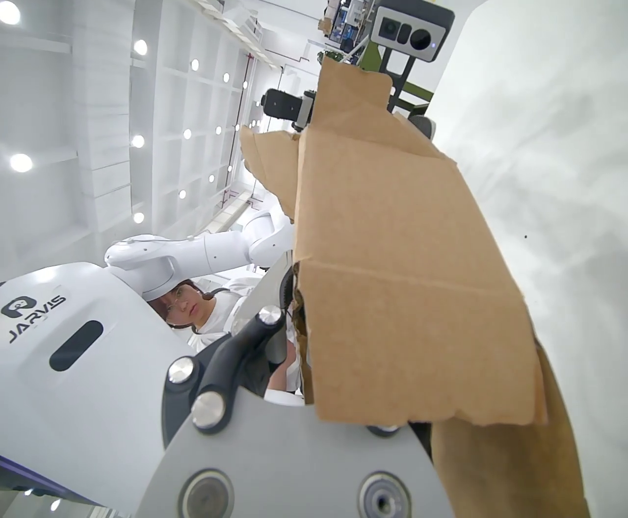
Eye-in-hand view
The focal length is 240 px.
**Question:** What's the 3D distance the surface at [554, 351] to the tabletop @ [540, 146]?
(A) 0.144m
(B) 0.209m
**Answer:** (B) 0.209m

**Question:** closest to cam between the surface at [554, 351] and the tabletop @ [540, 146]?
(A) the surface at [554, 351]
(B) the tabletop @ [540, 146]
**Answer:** (A) the surface at [554, 351]

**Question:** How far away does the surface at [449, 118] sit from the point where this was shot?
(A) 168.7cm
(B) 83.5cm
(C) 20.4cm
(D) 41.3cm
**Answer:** (D) 41.3cm

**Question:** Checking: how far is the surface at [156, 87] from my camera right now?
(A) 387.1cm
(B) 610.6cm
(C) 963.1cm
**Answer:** (A) 387.1cm

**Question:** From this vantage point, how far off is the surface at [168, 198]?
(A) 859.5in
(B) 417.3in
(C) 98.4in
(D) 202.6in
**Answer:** (D) 202.6in

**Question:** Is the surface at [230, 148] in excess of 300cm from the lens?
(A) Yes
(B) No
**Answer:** (A) Yes

